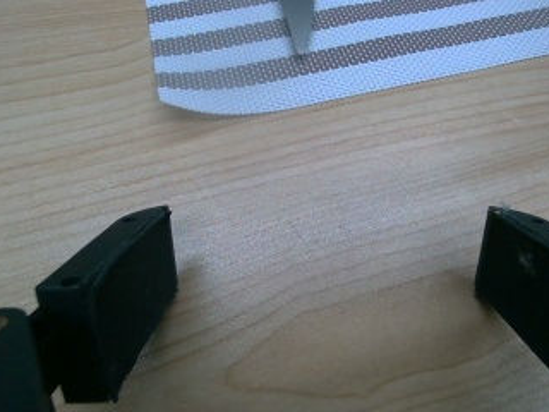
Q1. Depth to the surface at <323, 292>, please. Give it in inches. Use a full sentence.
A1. The distance between the lens and the surface at <323, 292> is 3.9 inches.

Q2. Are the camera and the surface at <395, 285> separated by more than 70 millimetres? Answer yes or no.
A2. yes

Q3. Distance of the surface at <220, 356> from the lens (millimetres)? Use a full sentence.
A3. The surface at <220, 356> has a depth from the camera of 94 millimetres.

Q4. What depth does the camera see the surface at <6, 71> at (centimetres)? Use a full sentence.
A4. From where the picture was taken, the surface at <6, 71> is about 14.4 centimetres away.

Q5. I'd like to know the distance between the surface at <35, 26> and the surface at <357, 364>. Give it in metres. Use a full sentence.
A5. The direct distance between the surface at <35, 26> and the surface at <357, 364> works out to 0.177 metres.

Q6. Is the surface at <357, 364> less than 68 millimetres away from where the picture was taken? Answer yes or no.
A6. no

